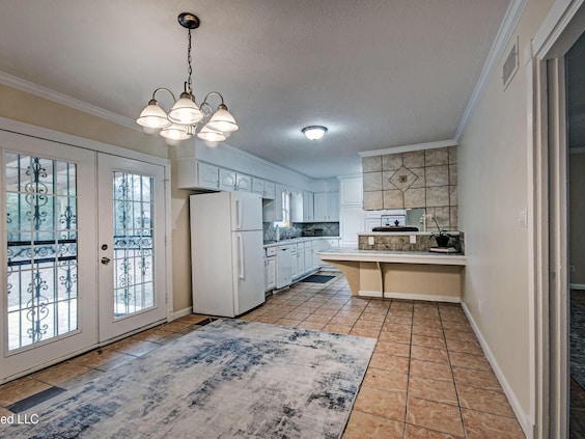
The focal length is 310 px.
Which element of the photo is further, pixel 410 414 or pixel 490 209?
pixel 490 209

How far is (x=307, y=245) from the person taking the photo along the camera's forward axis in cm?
714

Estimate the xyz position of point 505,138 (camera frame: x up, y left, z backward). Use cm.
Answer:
(54, -143, -214)

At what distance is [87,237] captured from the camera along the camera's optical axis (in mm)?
3062

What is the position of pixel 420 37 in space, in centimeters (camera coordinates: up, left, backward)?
(123, -86, -214)

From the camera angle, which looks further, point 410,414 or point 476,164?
point 476,164

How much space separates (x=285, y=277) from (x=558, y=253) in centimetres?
465

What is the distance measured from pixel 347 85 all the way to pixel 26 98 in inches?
111

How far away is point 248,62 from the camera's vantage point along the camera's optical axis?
7.79ft

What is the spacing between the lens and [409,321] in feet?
12.6

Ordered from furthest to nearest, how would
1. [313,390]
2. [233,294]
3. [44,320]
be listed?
[233,294]
[44,320]
[313,390]

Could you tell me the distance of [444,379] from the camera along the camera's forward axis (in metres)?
2.44

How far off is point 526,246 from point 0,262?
12.1 ft

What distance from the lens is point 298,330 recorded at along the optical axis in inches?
140

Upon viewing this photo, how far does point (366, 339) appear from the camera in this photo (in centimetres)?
325

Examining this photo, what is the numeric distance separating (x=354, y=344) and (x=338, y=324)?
0.64 metres

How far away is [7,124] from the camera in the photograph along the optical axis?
2.47 metres

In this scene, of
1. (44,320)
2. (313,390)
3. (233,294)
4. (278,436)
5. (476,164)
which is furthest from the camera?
(233,294)

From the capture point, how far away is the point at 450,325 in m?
3.67

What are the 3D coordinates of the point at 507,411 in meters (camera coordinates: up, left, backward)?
(-1.21, -1.36, -2.02)

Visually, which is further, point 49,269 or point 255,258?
point 255,258

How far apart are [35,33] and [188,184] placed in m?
2.36

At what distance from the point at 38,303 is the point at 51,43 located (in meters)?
2.14
